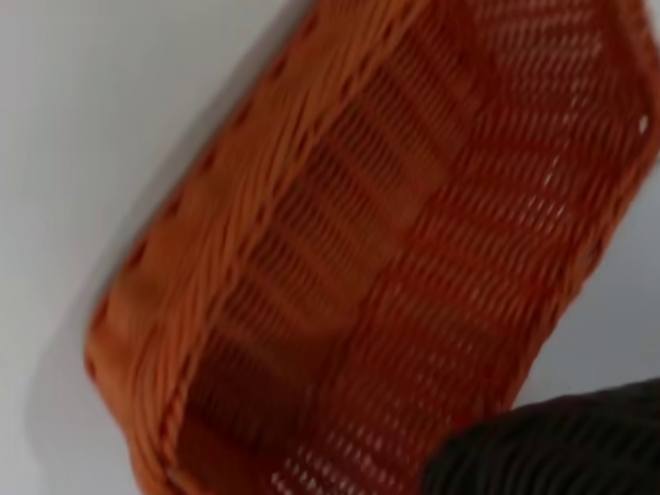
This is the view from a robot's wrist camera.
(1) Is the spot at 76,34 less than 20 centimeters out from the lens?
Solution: no
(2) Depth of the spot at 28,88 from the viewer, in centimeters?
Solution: 29.4 centimeters
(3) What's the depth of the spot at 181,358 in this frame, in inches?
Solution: 9.9 inches
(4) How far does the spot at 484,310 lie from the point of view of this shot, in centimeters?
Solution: 42.6 centimeters
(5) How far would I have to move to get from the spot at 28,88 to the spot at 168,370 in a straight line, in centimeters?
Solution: 11.2 centimeters
